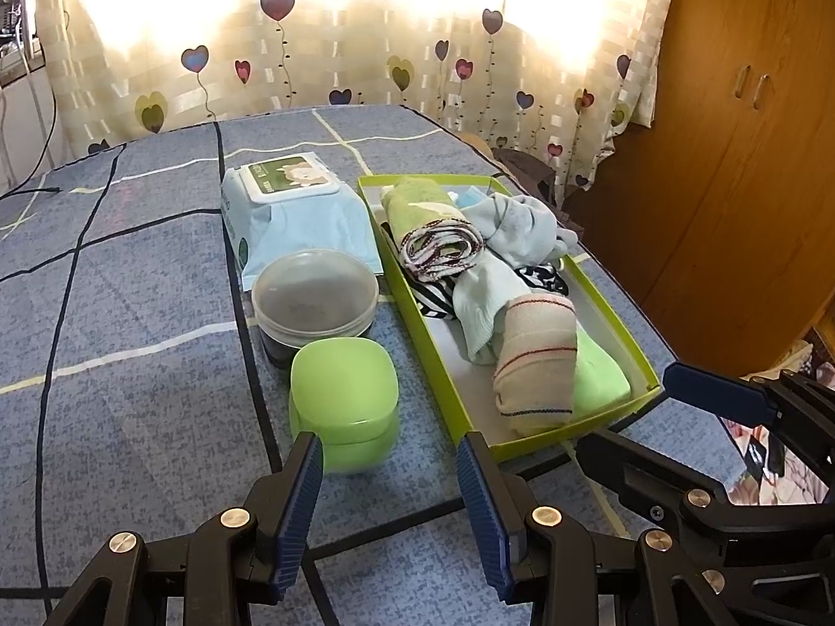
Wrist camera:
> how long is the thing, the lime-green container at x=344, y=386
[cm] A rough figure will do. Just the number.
7
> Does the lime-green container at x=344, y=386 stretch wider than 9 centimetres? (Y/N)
N.
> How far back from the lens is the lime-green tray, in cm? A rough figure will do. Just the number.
24
